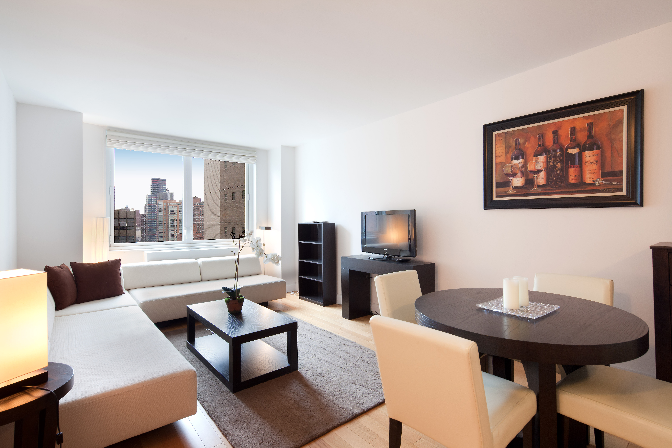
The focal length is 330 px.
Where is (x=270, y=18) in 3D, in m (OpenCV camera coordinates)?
(-0.42, -1.32, 2.10)

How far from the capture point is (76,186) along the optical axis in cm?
383

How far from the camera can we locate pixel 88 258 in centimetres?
409

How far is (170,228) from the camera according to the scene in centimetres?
514

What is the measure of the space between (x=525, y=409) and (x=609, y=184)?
1.97 metres

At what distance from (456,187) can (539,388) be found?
2.34 m

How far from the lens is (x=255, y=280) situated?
4.65 m

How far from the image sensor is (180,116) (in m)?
4.00

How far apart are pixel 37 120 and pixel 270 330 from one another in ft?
11.8

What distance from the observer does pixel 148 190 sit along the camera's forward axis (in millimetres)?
4938

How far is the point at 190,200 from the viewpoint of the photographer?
17.4 feet

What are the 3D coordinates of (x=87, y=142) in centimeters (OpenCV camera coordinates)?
(-326, -107, 427)

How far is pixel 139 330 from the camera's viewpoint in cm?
254

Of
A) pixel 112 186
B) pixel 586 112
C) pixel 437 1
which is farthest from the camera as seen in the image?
pixel 112 186

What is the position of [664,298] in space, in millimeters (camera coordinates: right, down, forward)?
(1908, 432, 1890)

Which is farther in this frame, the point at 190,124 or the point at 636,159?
the point at 190,124

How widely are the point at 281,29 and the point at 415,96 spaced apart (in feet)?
5.57

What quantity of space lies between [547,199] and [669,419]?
6.22 ft

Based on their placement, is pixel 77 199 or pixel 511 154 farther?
pixel 77 199

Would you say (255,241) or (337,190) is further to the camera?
(337,190)

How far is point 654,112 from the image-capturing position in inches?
88.7

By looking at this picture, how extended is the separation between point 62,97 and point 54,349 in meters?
2.66

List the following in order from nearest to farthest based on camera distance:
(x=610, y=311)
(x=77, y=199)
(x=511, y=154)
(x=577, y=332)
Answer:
(x=577, y=332)
(x=610, y=311)
(x=511, y=154)
(x=77, y=199)
